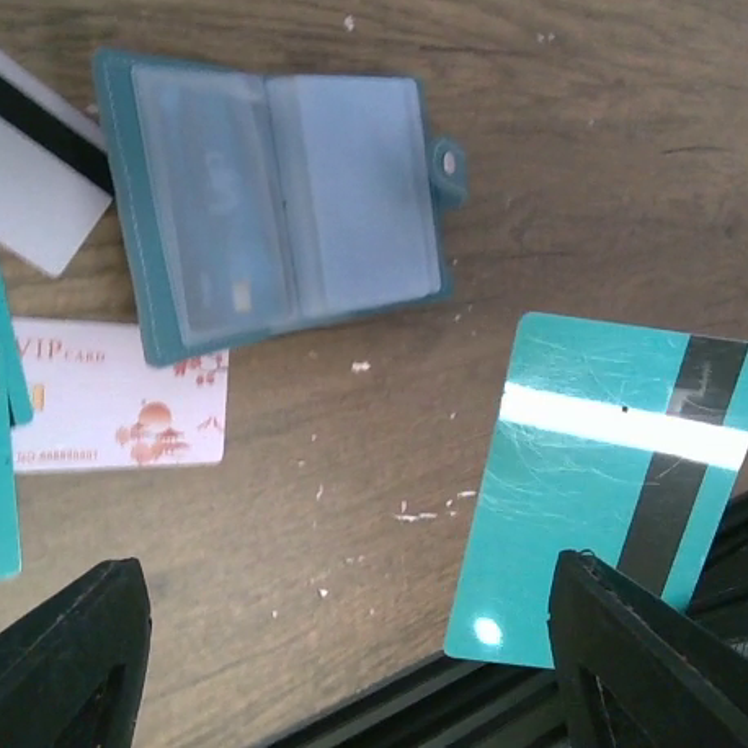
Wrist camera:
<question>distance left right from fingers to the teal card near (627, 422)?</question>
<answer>5.8 cm to the right.</answer>
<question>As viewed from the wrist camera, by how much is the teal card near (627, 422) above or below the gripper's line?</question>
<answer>0.4 cm up.</answer>
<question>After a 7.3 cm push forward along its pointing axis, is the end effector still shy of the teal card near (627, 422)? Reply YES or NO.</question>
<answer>NO.</answer>
